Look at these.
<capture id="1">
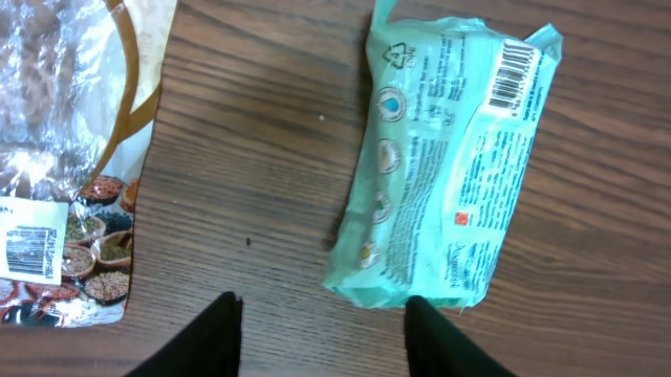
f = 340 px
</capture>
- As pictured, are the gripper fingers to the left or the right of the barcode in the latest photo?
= right
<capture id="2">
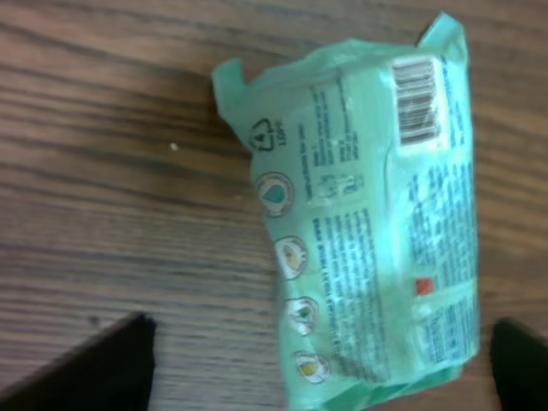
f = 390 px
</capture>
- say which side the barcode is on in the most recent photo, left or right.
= right
